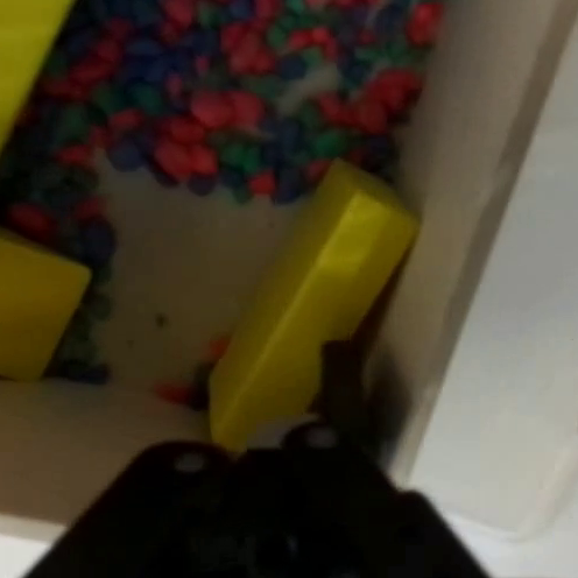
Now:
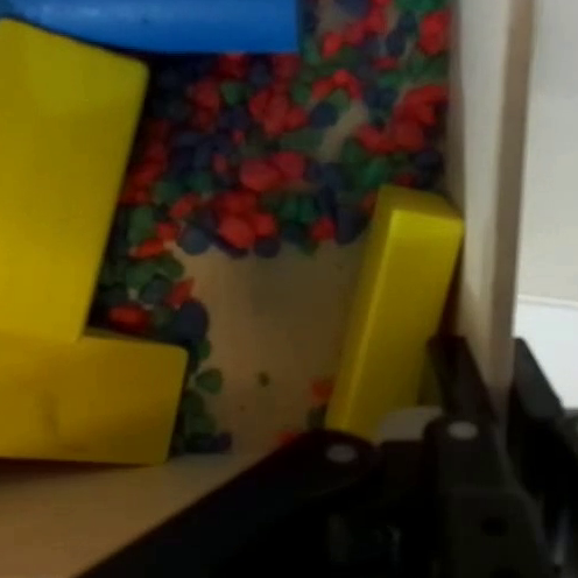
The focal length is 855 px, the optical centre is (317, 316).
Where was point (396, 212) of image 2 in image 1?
moved
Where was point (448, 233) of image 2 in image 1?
moved
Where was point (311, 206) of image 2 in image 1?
moved
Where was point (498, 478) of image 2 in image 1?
on the gripper
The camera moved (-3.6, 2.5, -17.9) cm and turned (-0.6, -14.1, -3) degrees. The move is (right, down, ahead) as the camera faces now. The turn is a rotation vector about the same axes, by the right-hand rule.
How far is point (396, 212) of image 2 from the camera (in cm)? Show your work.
Match in image 1: it moved, so can't triangulate
Estimated depth: about 17.4 cm
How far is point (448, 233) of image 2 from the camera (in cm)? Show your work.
Match in image 1: it moved, so can't triangulate
Estimated depth: about 17.5 cm
